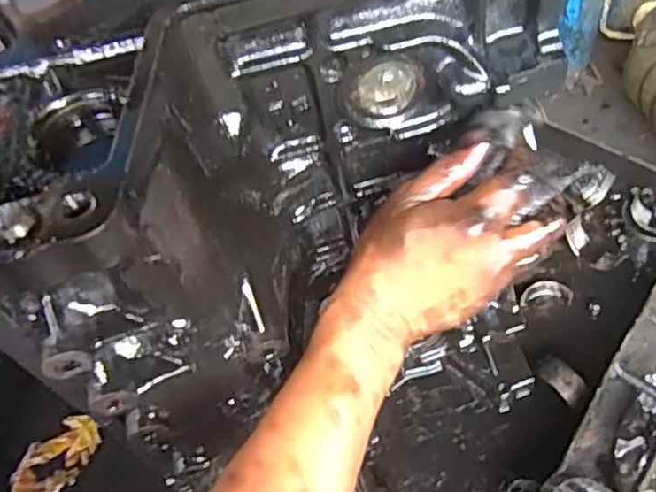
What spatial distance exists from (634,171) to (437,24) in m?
0.507

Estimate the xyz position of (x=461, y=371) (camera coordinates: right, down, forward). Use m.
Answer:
(0.137, 0.126, 0.652)

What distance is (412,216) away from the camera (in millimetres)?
364

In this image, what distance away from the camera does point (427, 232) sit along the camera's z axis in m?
0.357

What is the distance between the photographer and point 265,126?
1.225ft

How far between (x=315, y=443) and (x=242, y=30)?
0.669 ft

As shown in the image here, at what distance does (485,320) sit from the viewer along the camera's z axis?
1.964ft

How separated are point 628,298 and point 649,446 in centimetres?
17.9

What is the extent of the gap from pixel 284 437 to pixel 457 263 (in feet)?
0.414

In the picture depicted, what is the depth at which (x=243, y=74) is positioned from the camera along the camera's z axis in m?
0.341

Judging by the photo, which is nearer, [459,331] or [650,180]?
[459,331]

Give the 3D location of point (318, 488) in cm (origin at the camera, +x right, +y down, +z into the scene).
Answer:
(-0.2, 11.8, 33.0)

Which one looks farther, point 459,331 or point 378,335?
point 459,331

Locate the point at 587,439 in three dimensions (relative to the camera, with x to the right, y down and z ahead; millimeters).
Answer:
(255, 190, 615)

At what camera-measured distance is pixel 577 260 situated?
706mm

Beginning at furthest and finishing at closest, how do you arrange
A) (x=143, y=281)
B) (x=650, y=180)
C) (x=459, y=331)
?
(x=650, y=180)
(x=459, y=331)
(x=143, y=281)

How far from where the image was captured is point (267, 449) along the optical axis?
33.7 cm

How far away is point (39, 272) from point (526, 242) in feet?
0.799

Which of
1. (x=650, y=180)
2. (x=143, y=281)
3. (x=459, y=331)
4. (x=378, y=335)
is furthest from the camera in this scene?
(x=650, y=180)

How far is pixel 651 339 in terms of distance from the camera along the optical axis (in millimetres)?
656

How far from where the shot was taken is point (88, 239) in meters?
0.230

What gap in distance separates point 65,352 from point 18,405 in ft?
1.517
